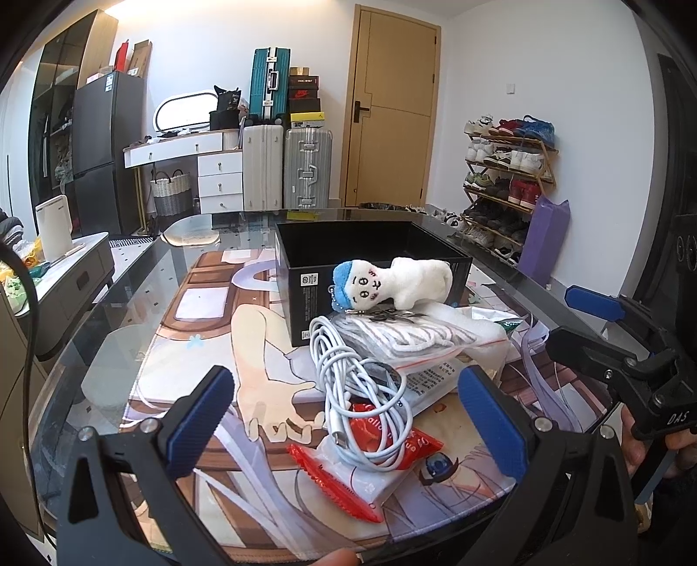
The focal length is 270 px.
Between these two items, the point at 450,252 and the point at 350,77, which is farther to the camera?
the point at 350,77

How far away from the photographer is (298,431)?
0.153m

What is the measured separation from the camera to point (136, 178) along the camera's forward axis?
1.545m

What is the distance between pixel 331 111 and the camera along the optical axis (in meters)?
2.007

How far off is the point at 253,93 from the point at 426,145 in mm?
1742

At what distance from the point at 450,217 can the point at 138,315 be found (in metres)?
2.193

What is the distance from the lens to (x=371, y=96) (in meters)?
1.994

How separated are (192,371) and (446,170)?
2644mm

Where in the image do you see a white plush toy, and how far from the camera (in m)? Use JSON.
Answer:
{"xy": [394, 283], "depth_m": 0.187}

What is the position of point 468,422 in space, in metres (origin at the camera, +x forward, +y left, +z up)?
(0.162, -0.087, -0.096)

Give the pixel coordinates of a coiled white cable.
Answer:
[361, 383]

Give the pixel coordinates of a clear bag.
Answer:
(404, 335)

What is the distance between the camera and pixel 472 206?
180.5 centimetres

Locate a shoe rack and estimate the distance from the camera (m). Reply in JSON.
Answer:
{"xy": [505, 183], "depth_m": 1.467}

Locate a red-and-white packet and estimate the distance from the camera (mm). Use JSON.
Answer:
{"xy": [353, 469], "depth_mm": 112}

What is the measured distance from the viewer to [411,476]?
128 mm

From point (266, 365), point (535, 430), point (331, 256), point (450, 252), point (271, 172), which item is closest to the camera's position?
point (535, 430)

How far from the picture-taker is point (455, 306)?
26.6 centimetres

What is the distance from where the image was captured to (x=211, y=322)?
9.38 inches

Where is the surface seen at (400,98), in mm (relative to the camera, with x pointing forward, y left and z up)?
(2052, -513, 1835)

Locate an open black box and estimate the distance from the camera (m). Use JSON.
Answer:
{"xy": [301, 278], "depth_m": 0.192}

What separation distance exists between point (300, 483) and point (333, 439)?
4.0 centimetres

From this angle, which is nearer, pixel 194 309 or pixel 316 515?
pixel 316 515
